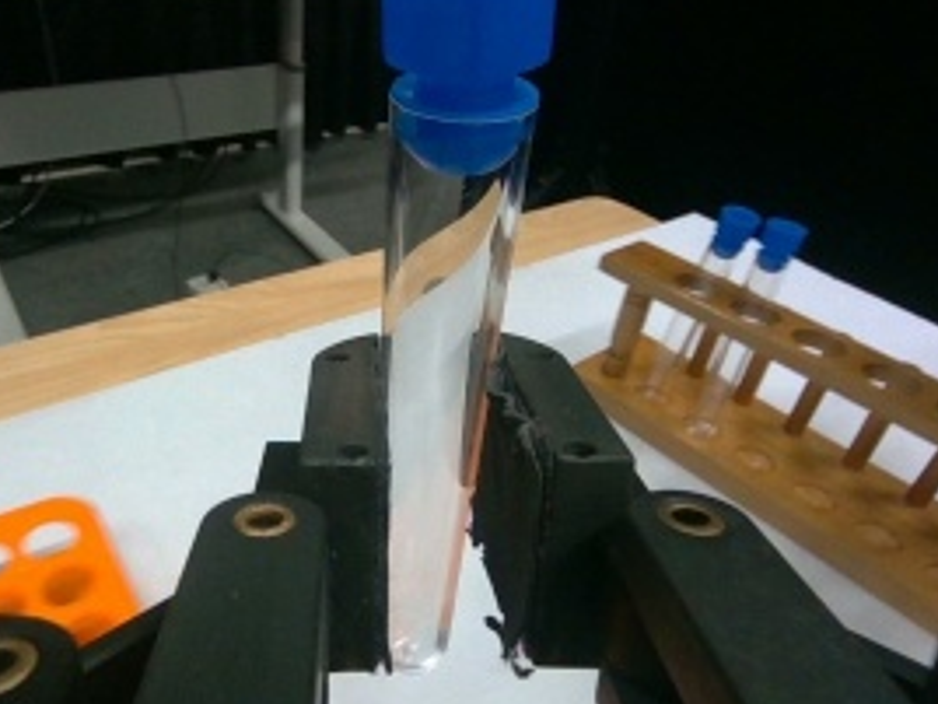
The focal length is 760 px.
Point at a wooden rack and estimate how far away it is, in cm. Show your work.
Position in the image: (929, 558)
Opposite edges: (803, 545), (892, 358)
Size in pixels = √((892 - 803)² + (545 - 358)²) = 207 px
Actual size ≈ 9.1 cm
Depth = focal length × actual size / size in pixels = 760 × 9.1 / 207 = 33.4 cm
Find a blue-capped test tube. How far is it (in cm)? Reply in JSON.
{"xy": [785, 232], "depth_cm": 32.5}
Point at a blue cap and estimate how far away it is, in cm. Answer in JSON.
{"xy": [740, 222], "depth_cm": 33.3}
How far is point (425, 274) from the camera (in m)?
0.072
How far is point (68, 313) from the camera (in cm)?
159.3
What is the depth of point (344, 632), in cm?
8.6
